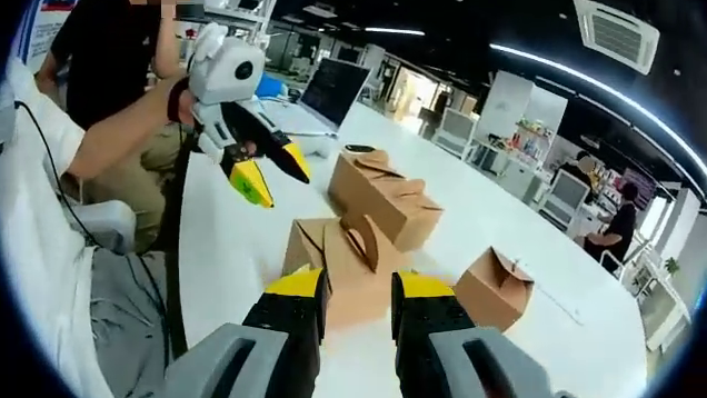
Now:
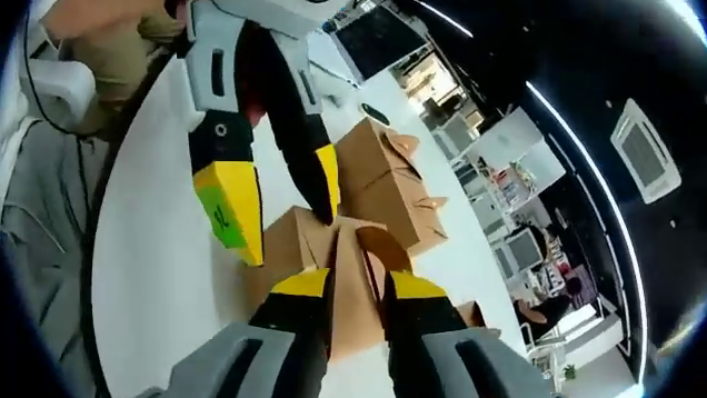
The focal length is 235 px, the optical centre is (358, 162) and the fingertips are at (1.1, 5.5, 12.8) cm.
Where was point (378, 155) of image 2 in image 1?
[358, 176]
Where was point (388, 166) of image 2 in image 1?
[367, 180]
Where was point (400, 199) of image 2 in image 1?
[383, 197]
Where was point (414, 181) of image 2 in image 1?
[394, 181]
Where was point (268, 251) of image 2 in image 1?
[289, 248]
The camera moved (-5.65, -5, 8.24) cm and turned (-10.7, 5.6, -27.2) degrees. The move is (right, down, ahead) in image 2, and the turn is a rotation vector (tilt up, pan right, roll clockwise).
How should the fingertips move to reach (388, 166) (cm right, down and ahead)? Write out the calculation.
In image 1: (367, 180)
Lens distortion: small
Without the rotation = (367, 180) rotated by (10.7, -5.6, 27.2) degrees = (346, 134)
Shift in x = 346 - 388 = -42 px
Pixels from centre = 346 - 358 = -12 px
Depth = (focal length · move right - pixels from centre · move ahead) / shift = (235 · (-5.65) - (-12) · 8.24) / (-42) = (-1327.75 - (-98.88)) / (-42) = -1228.87 / (-42) = 29.3 cm
Right of the camera = (x - centre x) · depth / focal length = (388 - 358) · 29.3 / 235 = 3.7 cm
Down from the camera = (y - centre y) · depth / focal length = (166 - 162) · 29.3 / 235 = 0.5 cm
From the fingertips = (right, down, depth) - fingertips = (3.7, 0.5, 29.3) - (1.1, 5.5, 12.8) = (2.6, -5.0, 16.5) cm
Would closing now pinch that exact spot? no
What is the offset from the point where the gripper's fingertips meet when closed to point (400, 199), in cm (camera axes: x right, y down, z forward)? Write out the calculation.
In image 1: (383, 197)
Lens distortion: small
Without the rotation = (383, 197) rotated by (10.7, -5.6, 27.2) degrees = (352, 156)
Shift in x = 352 - 400 = -48 px
Pixels from centre = 352 - 358 = -6 px
Depth = (focal length · move right - pixels from centre · move ahead) / shift = (235 · (-5.65) - (-6) · 8.24) / (-48) = (-1327.75 - (-49.44)) / (-48) = -1278.31 / (-48) = 26.6 cm
Right of the camera ≈ 4.9 cm
Down from the camera ≈ 4.3 cm
From the fingertips = (right, down, depth) - fingertips = (4.9, 4.3, 26.6) - (1.1, 5.5, 12.8) = (3.8, -1.2, 13.8) cm
Would closing now pinch that exact spot? no
